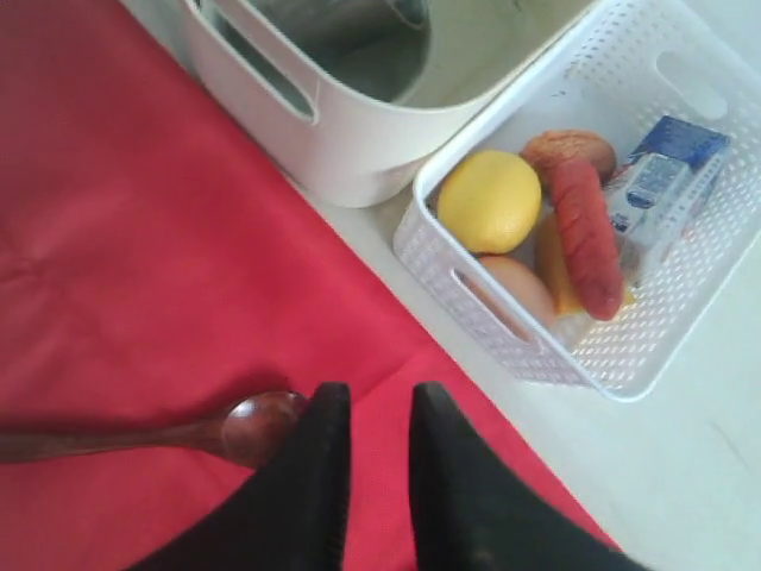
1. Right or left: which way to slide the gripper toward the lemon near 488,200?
right
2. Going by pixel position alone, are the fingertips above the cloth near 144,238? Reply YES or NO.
NO
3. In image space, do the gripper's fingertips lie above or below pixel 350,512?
above
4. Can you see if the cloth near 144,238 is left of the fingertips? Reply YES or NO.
YES
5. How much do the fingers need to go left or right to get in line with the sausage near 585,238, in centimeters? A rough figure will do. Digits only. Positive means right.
+11
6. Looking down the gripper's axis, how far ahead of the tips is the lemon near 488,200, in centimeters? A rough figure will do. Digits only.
21
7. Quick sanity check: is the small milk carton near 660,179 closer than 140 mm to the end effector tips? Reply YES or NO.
NO
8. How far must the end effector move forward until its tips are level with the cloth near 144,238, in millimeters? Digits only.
206
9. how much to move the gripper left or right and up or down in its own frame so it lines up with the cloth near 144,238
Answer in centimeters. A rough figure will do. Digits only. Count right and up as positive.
-13, -3
